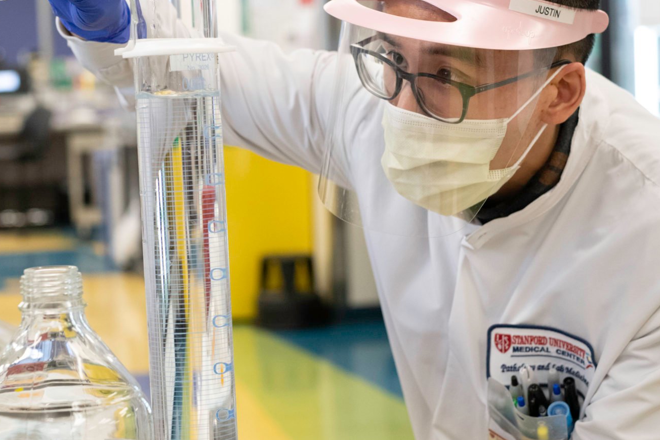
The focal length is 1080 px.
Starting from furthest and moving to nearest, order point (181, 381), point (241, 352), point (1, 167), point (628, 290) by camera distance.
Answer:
point (1, 167)
point (241, 352)
point (628, 290)
point (181, 381)

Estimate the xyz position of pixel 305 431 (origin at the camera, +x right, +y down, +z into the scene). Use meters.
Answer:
(-0.09, 0.74, 3.77)

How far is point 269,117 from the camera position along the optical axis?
150 cm

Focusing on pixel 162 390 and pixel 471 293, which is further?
pixel 471 293

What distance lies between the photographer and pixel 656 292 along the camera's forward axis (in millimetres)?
1107

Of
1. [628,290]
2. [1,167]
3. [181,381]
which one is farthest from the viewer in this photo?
[1,167]

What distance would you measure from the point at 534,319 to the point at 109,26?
0.58m

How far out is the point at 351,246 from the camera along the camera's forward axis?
227 inches

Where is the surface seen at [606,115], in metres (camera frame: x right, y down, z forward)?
(0.32, -0.12, 1.28)

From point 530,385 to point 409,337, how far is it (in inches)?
8.1

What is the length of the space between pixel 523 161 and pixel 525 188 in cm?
4

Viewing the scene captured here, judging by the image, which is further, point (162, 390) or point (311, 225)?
point (311, 225)

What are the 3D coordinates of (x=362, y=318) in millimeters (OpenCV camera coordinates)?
(174, 531, 5880)

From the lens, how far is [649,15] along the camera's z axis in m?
4.39

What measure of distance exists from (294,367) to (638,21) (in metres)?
2.04

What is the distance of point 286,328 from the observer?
219 inches

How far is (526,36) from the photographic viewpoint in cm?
109

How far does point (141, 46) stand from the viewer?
71 centimetres

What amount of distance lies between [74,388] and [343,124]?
74 centimetres

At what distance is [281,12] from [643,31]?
6.76ft

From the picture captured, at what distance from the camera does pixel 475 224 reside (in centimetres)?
131

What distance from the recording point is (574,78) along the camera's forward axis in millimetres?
1193
